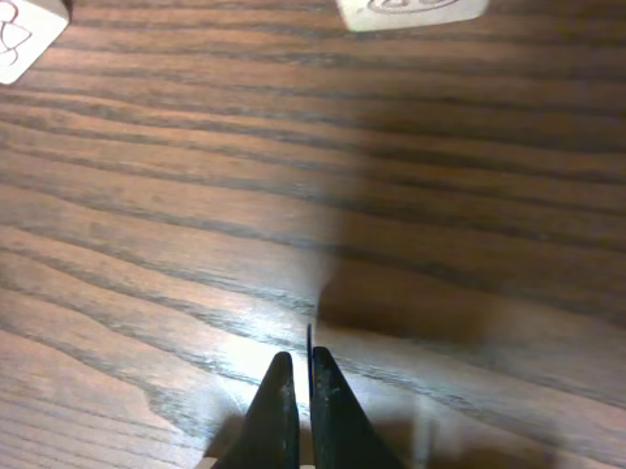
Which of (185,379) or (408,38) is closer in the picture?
(408,38)

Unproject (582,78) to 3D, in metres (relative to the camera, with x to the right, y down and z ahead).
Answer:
(0.057, -0.033, 0.092)

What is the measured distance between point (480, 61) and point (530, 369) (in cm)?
7.2

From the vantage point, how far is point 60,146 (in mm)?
121

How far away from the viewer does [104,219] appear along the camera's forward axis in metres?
0.121

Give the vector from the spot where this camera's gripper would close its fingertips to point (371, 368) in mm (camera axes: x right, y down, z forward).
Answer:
(20, 0, 15)

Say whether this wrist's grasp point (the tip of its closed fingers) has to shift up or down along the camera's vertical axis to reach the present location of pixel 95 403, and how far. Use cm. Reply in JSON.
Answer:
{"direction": "down", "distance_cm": 1.9}

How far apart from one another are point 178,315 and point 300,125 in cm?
6.3

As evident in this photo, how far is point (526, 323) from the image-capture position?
10.0 centimetres

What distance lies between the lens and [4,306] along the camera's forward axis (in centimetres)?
13.3

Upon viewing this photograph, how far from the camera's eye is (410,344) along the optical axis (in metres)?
0.106

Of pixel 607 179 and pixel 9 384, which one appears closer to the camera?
pixel 607 179

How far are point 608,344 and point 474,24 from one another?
0.254 ft

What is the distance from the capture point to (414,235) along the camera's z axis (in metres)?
0.103

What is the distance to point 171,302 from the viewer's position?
0.119 m

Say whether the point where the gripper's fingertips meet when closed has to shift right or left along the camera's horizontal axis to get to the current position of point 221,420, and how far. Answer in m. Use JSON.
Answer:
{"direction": "left", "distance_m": 0.021}

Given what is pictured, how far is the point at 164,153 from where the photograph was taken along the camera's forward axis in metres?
0.114

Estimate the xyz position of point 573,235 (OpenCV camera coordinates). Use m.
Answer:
(0.057, 0.000, 0.096)

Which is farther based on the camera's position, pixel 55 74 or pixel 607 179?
pixel 55 74

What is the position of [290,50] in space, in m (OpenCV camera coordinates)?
(-0.006, -0.046, 0.104)

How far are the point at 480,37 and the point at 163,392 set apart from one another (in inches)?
4.95

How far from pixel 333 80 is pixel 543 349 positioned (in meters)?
0.080

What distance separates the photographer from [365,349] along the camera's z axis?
0.358 ft

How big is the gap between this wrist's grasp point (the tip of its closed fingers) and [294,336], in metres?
0.019

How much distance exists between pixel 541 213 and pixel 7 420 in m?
0.176
